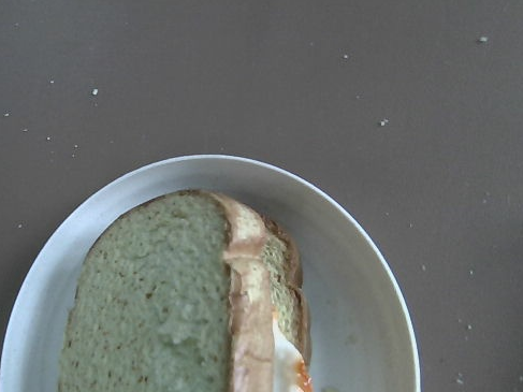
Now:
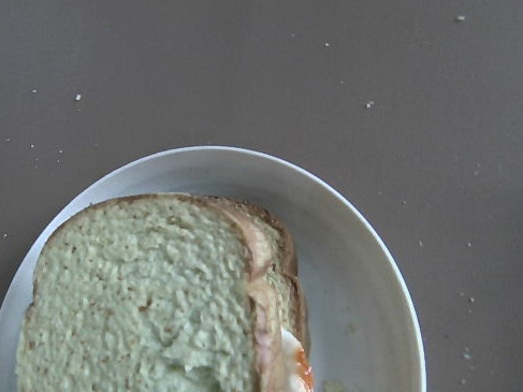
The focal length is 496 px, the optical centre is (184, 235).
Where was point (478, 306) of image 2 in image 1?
[474, 332]
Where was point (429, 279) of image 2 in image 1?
[429, 302]
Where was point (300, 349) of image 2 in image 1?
[300, 361]
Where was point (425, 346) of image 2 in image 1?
[420, 366]
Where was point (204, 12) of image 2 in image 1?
[225, 12]
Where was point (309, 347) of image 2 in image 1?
[310, 356]
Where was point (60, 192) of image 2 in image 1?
[75, 187]
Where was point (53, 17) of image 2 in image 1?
[73, 6]
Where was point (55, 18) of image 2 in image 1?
[75, 7]
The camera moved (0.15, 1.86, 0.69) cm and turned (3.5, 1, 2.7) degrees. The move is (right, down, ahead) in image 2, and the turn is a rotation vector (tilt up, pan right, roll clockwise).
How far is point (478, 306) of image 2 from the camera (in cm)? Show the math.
Match in image 1: (474, 332)
Lens distortion: small
Without the rotation = (474, 332) rotated by (-3.5, -1, -2.7) degrees = (471, 349)
Disparity in y = 349 - 306 = 43 px
Pixels from centre = 349 - 235 = 114 px
Depth = (focal length × move down - pixels from centre × move ahead) / disparity = (496 × 1.86 - 114 × 0.69) / 43 = (922.56 - 78.66) / 43 = 843.9 / 43 = 19.6 cm
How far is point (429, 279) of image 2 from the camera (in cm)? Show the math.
Match in image 1: (429, 302)
Lens distortion: small
Without the rotation = (429, 302) rotated by (-3.5, -1, -2.7) degrees = (424, 321)
Disparity in y = 321 - 279 = 42 px
Pixels from centre = 321 - 235 = 86 px
Depth = (focal length × move down - pixels from centre × move ahead) / disparity = (496 × 1.86 - 86 × 0.69) / 42 = (922.56 - 59.34) / 42 = 863.22 / 42 = 20.6 cm
